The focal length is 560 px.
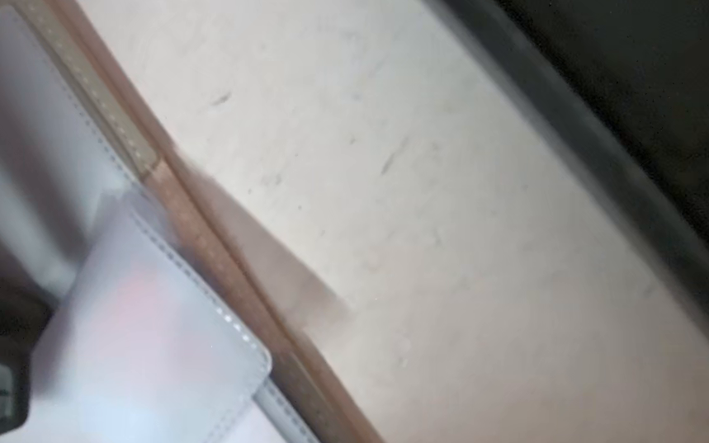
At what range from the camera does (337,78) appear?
3.92 inches

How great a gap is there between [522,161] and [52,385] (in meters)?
0.100

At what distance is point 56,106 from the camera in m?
0.111

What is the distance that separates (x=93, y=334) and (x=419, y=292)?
2.56 inches

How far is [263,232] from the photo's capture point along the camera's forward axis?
0.104 m

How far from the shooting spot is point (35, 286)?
0.373ft

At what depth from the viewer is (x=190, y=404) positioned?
10.2 cm

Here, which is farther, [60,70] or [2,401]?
[60,70]

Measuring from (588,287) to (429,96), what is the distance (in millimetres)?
38

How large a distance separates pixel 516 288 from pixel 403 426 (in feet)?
0.100

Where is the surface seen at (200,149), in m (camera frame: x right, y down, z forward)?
(-0.030, -0.013, 0.105)

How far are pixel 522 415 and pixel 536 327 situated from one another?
15 mm

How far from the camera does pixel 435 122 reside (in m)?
0.097

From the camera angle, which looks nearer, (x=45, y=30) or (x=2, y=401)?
(x=2, y=401)

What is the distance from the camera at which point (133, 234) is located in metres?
0.104

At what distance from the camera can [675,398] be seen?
9.3 centimetres

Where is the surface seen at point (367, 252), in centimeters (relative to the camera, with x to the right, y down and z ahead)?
(0.2, 0.5, 10.0)

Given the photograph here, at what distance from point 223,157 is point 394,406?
5.4cm

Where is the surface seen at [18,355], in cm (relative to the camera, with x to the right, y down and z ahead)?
(-6.0, 2.2, 9.0)

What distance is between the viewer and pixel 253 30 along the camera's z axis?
10.2 cm
